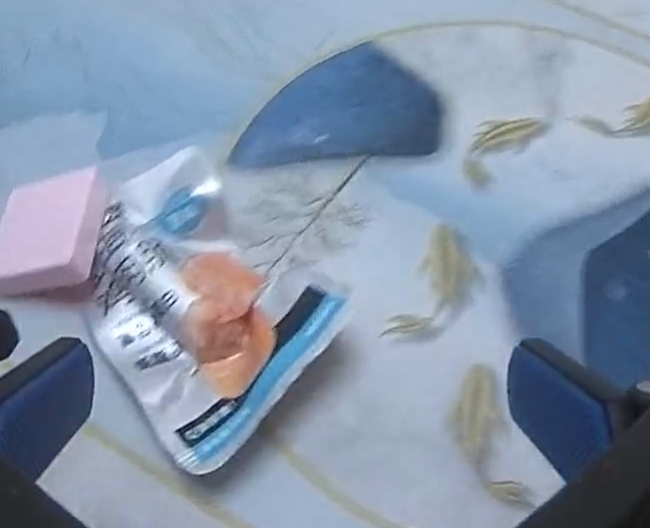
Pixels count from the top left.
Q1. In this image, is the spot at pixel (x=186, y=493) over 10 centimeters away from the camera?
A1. Yes

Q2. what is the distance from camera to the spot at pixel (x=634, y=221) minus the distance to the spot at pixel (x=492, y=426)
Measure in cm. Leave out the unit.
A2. 4.5

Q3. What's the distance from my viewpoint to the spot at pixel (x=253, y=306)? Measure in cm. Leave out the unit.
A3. 23.7

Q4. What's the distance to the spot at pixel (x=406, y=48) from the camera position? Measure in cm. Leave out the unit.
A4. 33.0

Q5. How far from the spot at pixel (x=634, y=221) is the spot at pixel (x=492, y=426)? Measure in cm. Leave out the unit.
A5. 10.6

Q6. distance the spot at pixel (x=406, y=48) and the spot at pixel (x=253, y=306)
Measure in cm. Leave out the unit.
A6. 15.7

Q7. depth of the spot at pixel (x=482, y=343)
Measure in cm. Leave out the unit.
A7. 24.7

